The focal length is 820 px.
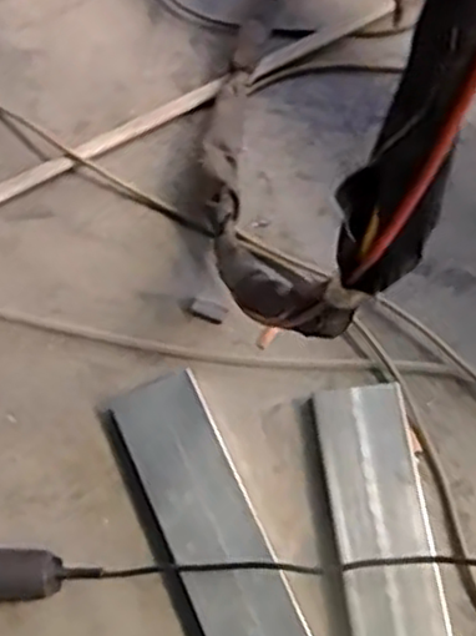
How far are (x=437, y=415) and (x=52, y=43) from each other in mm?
712

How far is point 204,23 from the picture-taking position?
1.127 metres

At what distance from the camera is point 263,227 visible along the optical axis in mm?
1035

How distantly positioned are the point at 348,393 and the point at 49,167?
18.85 inches

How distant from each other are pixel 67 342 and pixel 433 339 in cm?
43.2

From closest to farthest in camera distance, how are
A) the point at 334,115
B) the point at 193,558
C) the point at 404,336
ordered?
the point at 193,558
the point at 404,336
the point at 334,115

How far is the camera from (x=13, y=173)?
1082mm

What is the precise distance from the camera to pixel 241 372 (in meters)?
0.973

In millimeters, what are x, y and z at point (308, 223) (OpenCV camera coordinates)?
(87, -119, 1037)

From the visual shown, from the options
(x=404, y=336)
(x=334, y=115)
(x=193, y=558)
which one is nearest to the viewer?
(x=193, y=558)

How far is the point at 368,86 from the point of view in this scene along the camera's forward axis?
3.634 feet

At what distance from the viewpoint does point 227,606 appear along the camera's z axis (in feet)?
2.827

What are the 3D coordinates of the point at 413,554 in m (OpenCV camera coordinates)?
(0.181, 0.245, 0.882)

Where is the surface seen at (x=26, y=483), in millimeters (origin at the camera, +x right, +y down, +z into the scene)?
(-240, 187, 929)

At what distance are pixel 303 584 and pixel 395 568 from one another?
0.100 m

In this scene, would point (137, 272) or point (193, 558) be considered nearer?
point (193, 558)

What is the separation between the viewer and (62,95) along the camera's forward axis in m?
1.104

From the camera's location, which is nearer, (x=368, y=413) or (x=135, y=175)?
(x=368, y=413)

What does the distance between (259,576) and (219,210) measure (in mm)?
415

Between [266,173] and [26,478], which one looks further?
[266,173]

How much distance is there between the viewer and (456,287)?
1008 millimetres

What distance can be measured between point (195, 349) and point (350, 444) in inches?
8.26

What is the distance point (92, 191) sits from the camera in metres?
1.049
